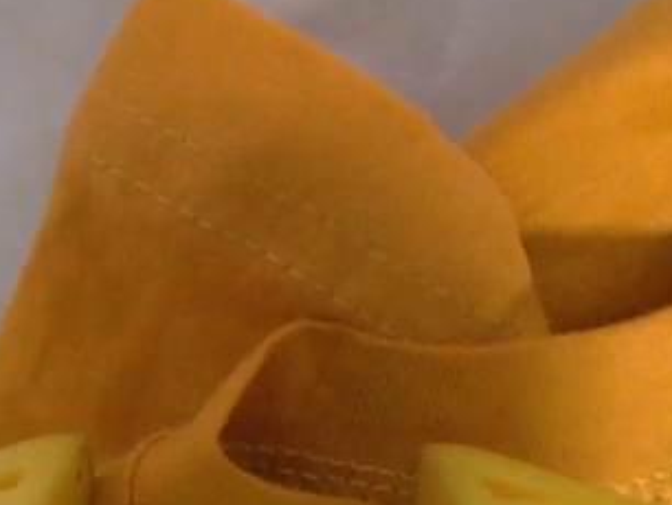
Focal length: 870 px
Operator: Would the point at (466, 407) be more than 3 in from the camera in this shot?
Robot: Yes.
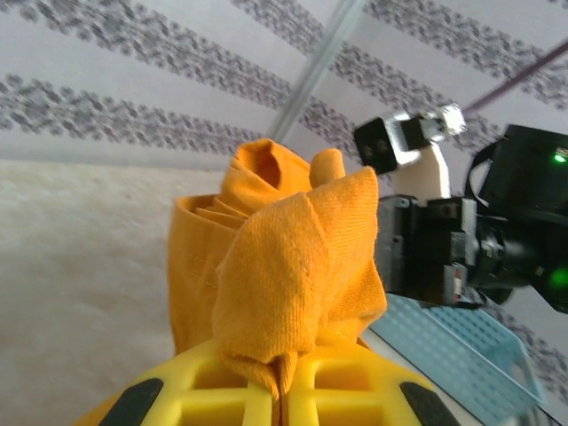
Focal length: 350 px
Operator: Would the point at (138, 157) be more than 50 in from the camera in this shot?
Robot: No.
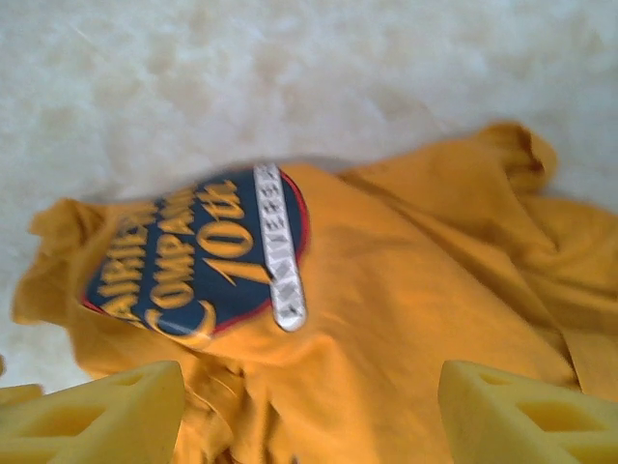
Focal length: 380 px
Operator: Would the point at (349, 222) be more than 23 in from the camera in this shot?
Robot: No.
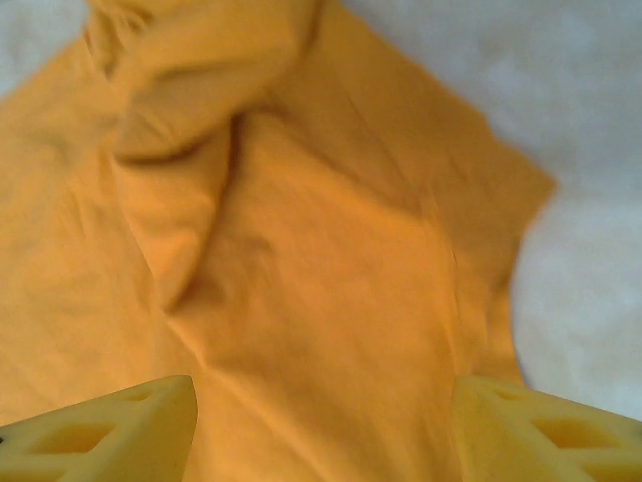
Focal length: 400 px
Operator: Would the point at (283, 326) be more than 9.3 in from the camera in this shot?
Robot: No.
